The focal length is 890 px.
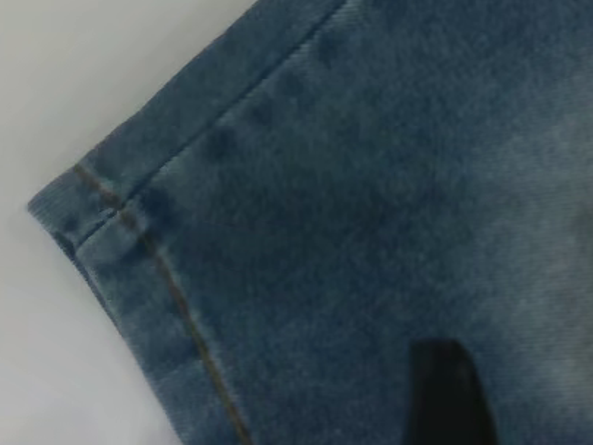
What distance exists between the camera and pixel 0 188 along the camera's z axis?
0.234m

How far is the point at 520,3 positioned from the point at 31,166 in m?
0.128

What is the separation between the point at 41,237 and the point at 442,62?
0.363ft

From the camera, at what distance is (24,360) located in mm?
230

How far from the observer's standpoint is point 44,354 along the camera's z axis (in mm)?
230

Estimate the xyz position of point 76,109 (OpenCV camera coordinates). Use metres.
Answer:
(-0.057, -0.030, 0.234)

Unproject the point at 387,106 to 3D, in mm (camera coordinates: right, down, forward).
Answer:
(21, -27, 205)

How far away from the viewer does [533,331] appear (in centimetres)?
19.9

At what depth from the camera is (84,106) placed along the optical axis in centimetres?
23.4

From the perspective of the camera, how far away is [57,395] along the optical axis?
229 mm

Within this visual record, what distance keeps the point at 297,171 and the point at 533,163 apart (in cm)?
5.3

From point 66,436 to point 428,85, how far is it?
125 mm

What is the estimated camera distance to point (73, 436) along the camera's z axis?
0.228 metres

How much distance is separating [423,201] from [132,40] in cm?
9.0

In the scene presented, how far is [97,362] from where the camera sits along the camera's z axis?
0.751 feet

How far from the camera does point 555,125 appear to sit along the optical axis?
200 mm

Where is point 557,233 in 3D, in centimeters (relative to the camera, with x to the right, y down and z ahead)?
(5.8, 0.2, 20.0)
